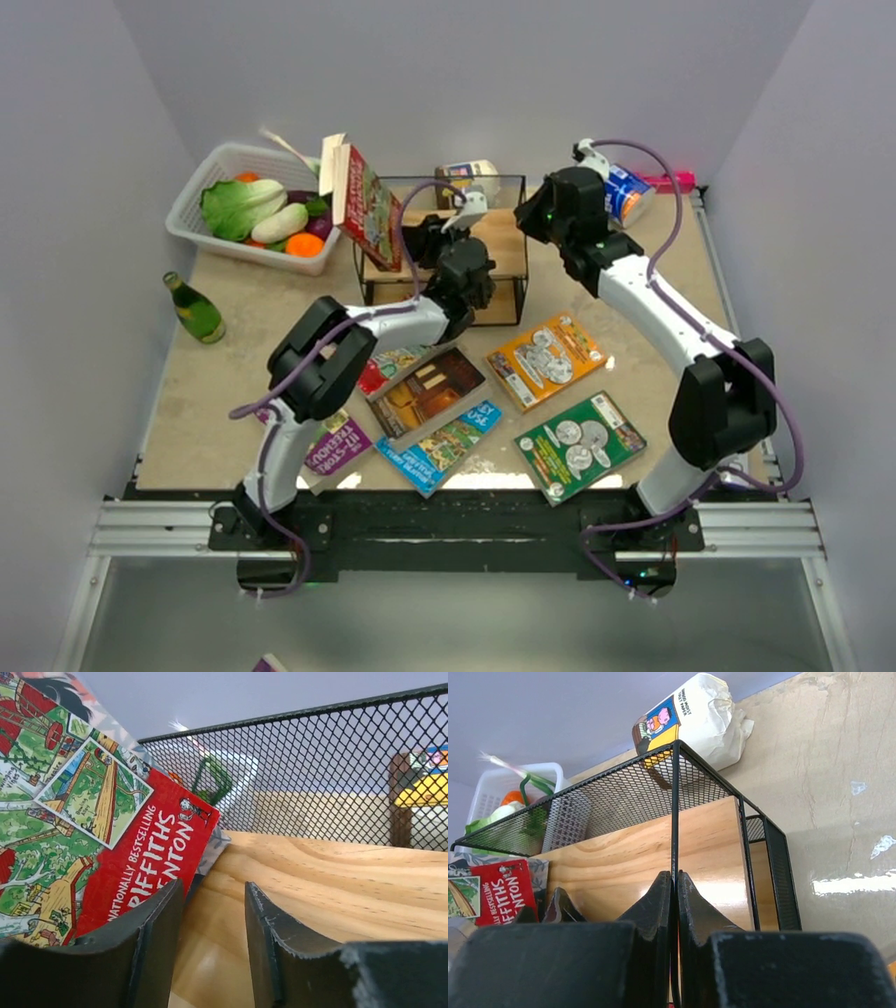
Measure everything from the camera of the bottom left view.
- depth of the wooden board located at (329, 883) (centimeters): 14.6
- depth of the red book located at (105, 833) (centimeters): 12.5
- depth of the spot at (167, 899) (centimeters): 11.0
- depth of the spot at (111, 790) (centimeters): 12.5
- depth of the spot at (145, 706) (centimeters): 51.8
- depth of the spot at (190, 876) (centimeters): 15.3
